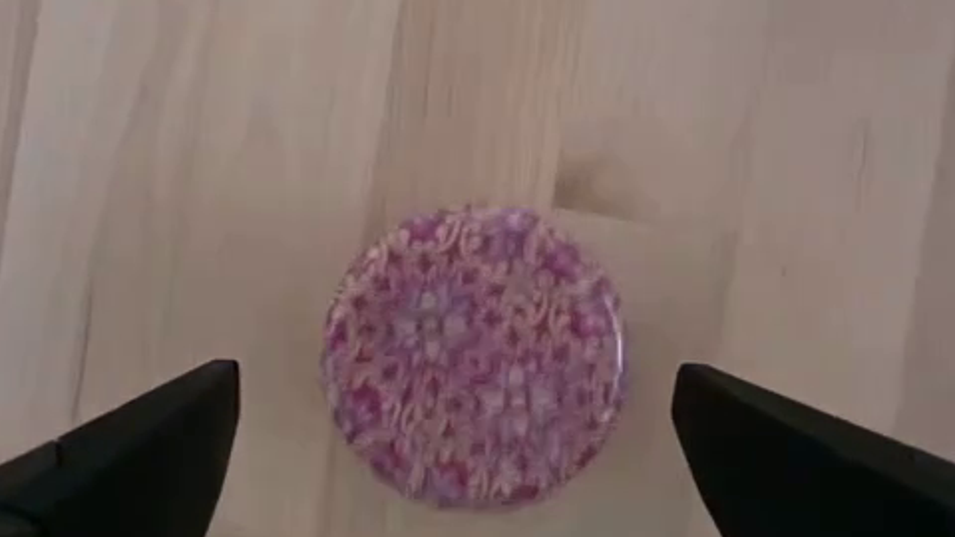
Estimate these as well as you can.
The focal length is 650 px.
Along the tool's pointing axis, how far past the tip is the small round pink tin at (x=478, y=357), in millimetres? 15 mm
